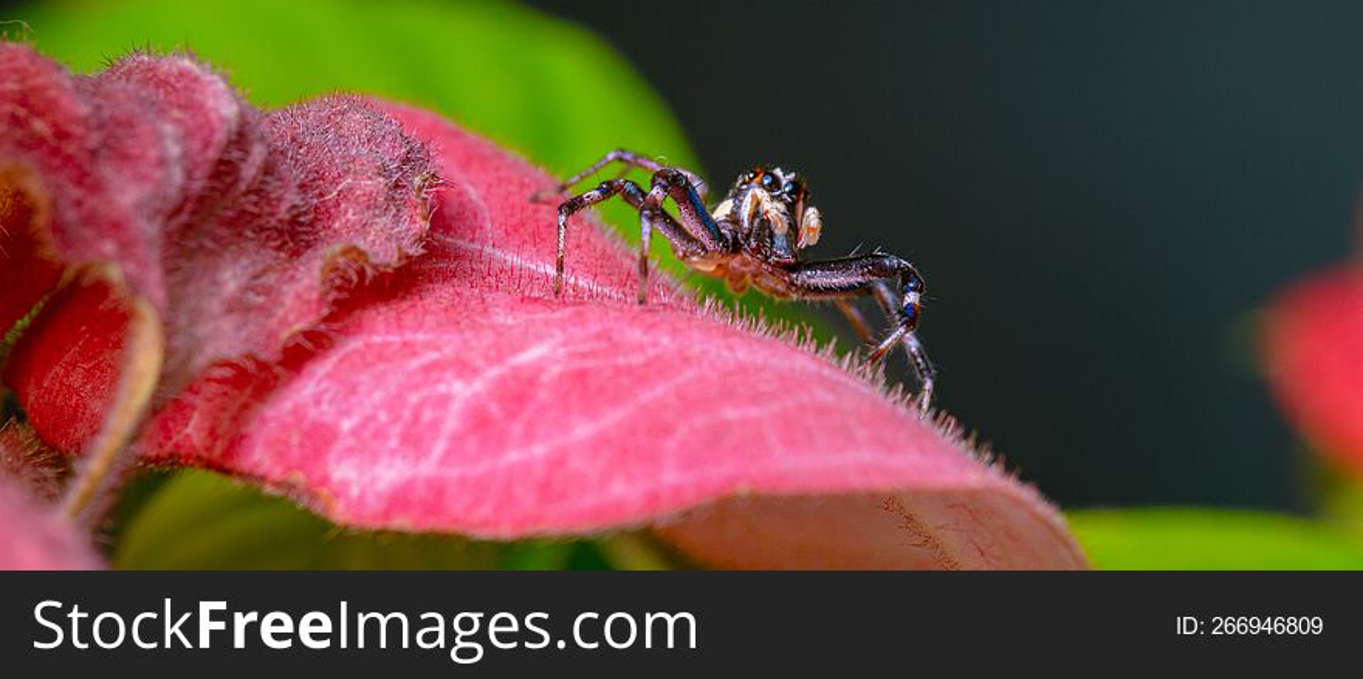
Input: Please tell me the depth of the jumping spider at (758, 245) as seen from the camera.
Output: 3.2 inches
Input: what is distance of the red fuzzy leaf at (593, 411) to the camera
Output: 2.1 inches
